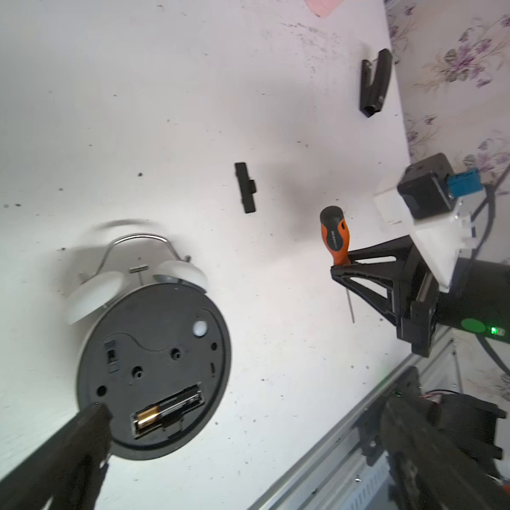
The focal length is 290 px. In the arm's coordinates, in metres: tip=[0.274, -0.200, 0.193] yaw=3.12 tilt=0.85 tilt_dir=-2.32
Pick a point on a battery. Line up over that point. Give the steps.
Battery: at (166, 411)
Going straight down, the gripper lands at: (132, 348)
Gap right in the image ≈ 0.027 m
Gap up in the image ≈ -0.046 m
Image right, in the arm's axes = (cos(yaw), sin(yaw)) = (cos(3.12), sin(3.12)) = (-1.000, 0.022)
Image up, in the arm's axes = (-sin(yaw), cos(yaw)) = (-0.022, -1.000)
Move = gap right × image right + gap up × image up = 0.027 × (-1.000, 0.022) + (-0.046) × (-0.022, -1.000) = (-0.026, 0.047) m
Goal = tip + move = (0.274, -0.200) + (-0.026, 0.047) = (0.248, -0.153) m
Length of the move = √((-0.026)² + 0.047²) = 0.054 m
Already lined up (within 0.02 m)? 0.054 ≥ 0.02, so no
